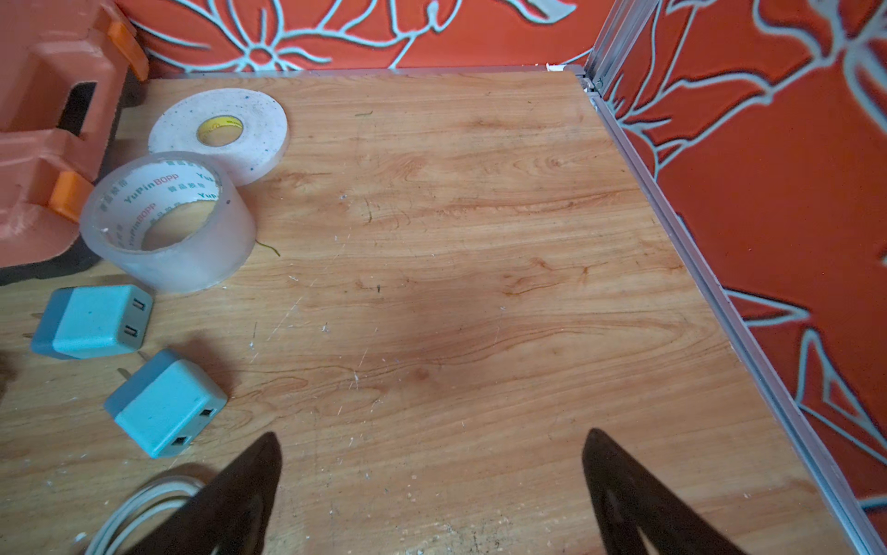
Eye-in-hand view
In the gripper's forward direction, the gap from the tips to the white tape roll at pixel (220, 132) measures 27.4 cm.
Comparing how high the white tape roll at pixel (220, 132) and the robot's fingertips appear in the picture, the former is higher.
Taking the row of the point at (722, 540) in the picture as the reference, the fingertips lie above it.
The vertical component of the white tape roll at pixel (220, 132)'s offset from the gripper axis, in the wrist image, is 6.4 cm up.
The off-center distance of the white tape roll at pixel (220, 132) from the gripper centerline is 21.9 cm to the left.
